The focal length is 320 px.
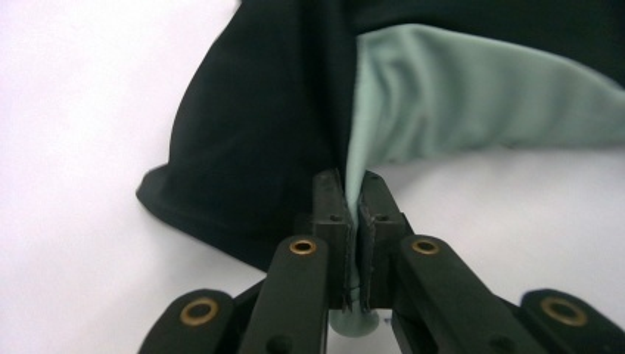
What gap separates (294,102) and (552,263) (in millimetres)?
117

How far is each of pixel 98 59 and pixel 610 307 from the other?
10.91 inches

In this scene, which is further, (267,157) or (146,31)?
(146,31)

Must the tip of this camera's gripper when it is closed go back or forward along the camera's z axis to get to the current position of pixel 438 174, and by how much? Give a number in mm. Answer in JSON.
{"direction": "forward", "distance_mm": 28}

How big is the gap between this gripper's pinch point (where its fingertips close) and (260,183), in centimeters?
3.1

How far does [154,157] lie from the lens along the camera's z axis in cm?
15.5

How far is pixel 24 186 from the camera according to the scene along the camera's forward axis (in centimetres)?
15.1

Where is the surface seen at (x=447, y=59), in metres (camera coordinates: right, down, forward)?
(0.055, -0.048, 0.130)

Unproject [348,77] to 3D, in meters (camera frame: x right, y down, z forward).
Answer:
(0.013, -0.037, 0.117)

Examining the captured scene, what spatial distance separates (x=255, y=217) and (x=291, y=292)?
0.191ft

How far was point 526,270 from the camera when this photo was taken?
11.9cm

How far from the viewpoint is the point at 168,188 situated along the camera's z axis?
12.7 centimetres

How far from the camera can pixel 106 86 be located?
0.599 ft

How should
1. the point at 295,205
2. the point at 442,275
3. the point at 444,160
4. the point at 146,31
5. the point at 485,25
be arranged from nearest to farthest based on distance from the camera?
the point at 442,275 < the point at 295,205 < the point at 444,160 < the point at 485,25 < the point at 146,31

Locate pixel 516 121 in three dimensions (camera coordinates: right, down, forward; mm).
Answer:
(84, -23, 131)

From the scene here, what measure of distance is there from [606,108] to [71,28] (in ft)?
0.983

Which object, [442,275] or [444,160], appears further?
[444,160]

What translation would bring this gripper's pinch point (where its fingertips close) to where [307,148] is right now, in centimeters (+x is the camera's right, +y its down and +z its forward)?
(-1.2, -1.9, 1.0)

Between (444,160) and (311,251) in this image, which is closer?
(311,251)

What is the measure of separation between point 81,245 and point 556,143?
0.681 ft

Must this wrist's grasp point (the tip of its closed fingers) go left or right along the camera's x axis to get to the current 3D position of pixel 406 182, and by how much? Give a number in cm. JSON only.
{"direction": "right", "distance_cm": 3.0}

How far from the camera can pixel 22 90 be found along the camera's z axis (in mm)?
185

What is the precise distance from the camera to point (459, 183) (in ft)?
0.457

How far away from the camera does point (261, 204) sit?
11.7 centimetres

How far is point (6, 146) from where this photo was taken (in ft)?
0.537

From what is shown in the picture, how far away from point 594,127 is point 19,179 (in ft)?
0.844

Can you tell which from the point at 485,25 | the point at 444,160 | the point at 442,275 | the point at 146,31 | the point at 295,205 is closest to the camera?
the point at 442,275
